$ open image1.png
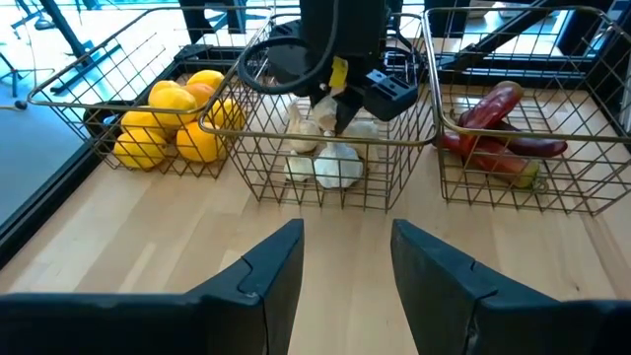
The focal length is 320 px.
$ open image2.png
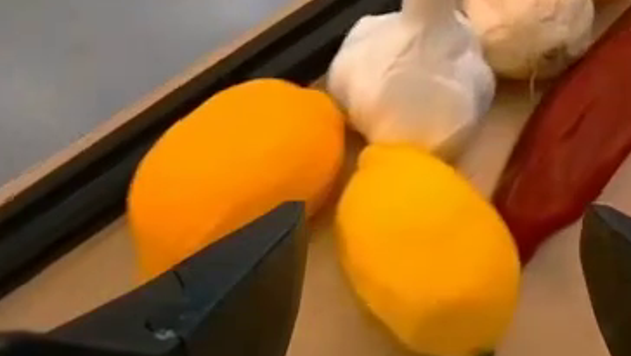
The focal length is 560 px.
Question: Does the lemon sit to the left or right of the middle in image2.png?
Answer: Right

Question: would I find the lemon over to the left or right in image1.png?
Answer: Left

